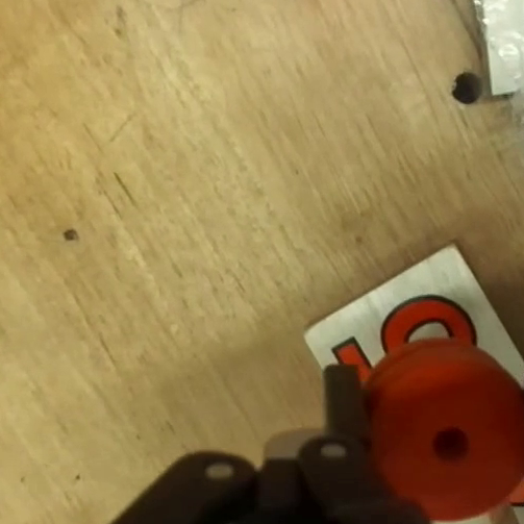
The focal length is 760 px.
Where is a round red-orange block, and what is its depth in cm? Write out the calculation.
Location: (450, 414)
Edges: (439, 338), (463, 519)
Span in the image = √((463 - 439)² + (519 - 338)²) = 183 px
Actual span ≈ 4.0 cm
Depth = focal length · actual span / span in the image = 760 · 4.0 / 183 = 16.6 cm
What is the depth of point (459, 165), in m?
0.231
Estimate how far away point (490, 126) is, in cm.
22.8
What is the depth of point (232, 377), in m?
0.250
